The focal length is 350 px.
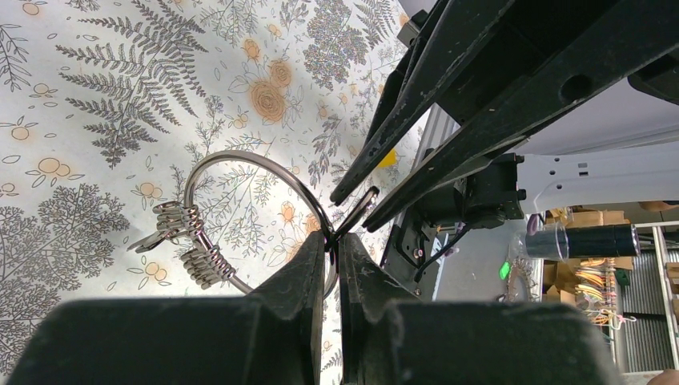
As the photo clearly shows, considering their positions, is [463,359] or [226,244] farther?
[226,244]

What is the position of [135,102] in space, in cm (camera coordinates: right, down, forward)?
(-16.2, -7.4, 26.8)

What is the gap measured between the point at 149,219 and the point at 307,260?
0.687 ft

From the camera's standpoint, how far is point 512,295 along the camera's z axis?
71.9cm

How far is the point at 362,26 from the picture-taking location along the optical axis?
0.504 meters

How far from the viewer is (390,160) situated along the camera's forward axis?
475 millimetres

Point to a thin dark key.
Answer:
(360, 210)

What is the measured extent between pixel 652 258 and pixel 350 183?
14.844 feet

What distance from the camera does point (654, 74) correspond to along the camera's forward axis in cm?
18.1

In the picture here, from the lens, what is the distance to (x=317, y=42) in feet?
1.408

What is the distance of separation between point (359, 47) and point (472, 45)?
415mm

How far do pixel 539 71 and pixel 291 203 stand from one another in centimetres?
28.4

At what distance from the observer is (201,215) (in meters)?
0.292

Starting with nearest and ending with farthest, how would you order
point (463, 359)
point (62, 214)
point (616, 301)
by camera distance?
point (463, 359) < point (62, 214) < point (616, 301)

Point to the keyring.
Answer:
[240,154]

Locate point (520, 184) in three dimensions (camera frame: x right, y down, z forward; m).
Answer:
(0.215, -0.014, 0.411)

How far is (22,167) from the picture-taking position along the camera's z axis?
215 mm

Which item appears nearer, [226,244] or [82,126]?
[82,126]

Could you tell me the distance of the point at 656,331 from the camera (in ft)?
10.074
